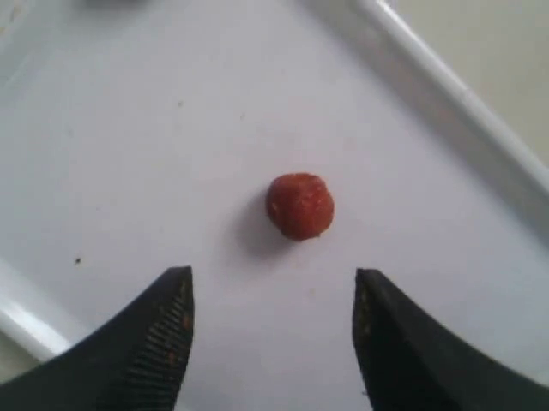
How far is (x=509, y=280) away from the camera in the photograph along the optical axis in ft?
0.593

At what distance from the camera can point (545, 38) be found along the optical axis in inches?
6.49

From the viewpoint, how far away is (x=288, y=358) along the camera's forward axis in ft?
0.609

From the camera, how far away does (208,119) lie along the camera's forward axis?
16.9 centimetres

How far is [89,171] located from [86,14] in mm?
60

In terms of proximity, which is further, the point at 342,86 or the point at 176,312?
the point at 342,86

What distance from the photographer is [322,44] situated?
164 mm

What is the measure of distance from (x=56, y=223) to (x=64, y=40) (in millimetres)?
73

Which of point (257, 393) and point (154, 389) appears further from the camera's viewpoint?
point (257, 393)

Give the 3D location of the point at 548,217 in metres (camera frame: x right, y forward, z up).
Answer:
(0.114, 0.176, -0.013)

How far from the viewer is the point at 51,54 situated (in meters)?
0.164

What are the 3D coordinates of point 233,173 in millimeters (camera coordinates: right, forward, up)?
(-16, 172, 5)

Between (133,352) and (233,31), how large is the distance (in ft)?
0.414

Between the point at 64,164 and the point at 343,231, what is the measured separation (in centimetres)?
11.7

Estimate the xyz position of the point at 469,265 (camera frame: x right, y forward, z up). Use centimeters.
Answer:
(8.3, 18.0, -3.3)

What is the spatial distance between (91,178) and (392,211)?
0.407 feet

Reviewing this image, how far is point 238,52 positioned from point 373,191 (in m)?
0.078

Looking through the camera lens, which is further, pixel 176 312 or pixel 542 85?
pixel 542 85

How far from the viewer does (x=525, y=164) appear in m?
0.172

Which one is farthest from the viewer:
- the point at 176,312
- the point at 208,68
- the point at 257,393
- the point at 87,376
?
the point at 257,393

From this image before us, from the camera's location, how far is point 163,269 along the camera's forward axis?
0.179 metres

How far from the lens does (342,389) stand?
18.8 cm

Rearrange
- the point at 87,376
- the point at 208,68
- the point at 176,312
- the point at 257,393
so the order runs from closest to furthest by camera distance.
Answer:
the point at 87,376, the point at 176,312, the point at 208,68, the point at 257,393
